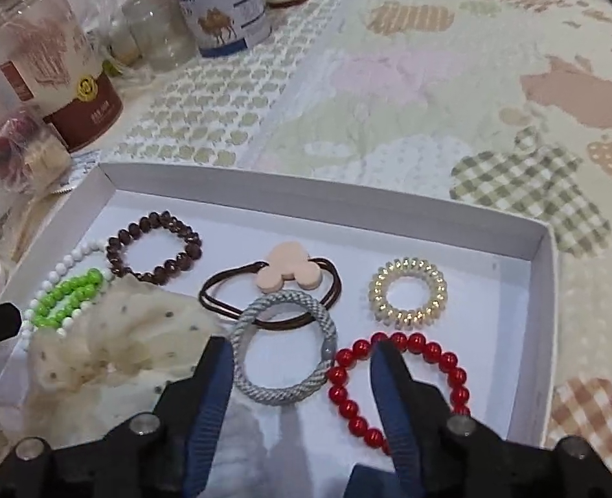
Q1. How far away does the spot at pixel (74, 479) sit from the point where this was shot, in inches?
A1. Approximately 2.5 in.

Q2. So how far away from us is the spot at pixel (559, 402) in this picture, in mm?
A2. Approximately 157 mm.

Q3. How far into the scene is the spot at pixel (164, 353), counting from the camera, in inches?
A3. Approximately 7.4 in.

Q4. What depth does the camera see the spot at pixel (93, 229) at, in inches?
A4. Approximately 11.8 in.

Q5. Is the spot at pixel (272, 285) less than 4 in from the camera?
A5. Nope.

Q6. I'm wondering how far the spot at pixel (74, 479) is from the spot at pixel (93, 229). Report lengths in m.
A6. Approximately 0.279 m.

